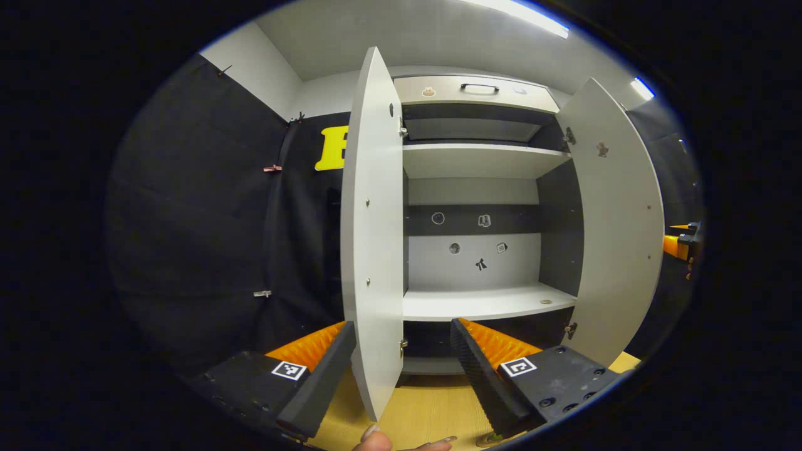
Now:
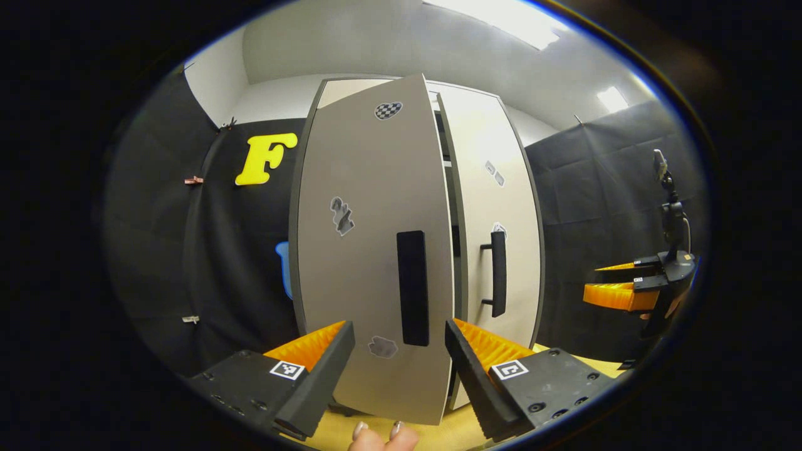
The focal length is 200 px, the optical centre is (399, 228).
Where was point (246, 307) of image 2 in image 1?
[322, 280]
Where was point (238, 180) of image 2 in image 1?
[317, 166]
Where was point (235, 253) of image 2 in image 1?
[317, 231]
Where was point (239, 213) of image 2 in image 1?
[320, 196]
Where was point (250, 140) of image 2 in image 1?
[324, 131]
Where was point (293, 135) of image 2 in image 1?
hidden
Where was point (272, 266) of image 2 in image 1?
hidden
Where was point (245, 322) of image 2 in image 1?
[318, 294]
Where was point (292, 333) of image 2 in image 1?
hidden
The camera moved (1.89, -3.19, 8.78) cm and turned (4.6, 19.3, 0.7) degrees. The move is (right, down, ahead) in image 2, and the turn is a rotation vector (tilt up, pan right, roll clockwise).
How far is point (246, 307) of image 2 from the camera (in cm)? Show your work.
In image 1: (322, 280)
Lens distortion: too large to triangulate
Estimated depth ≈ 62.3 cm
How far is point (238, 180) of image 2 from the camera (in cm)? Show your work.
In image 1: (317, 166)
Lens distortion: too large to triangulate
Estimated depth ≈ 65.8 cm
